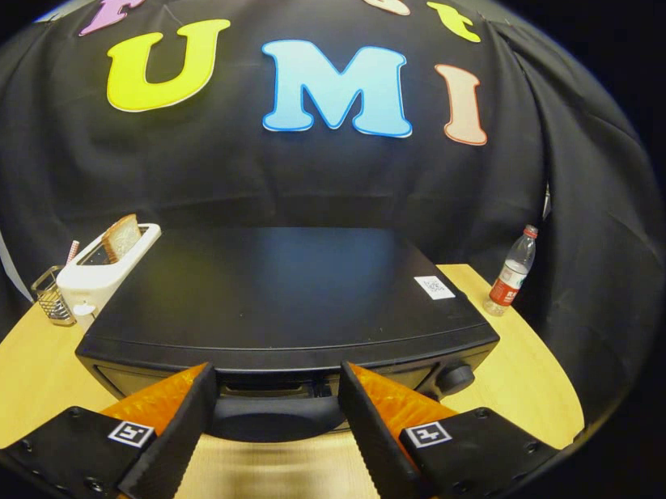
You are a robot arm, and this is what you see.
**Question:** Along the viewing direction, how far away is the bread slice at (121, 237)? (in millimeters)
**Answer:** It's 276 mm away.

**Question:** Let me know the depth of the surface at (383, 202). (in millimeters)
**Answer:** The depth is 626 mm.

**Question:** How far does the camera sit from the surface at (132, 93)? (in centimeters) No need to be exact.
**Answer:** The camera is 33 cm from the surface at (132, 93).

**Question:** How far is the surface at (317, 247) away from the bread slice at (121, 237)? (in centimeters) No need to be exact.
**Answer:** I'd say 28 cm.

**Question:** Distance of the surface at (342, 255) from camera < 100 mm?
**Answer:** No

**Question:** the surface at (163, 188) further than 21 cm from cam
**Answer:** Yes

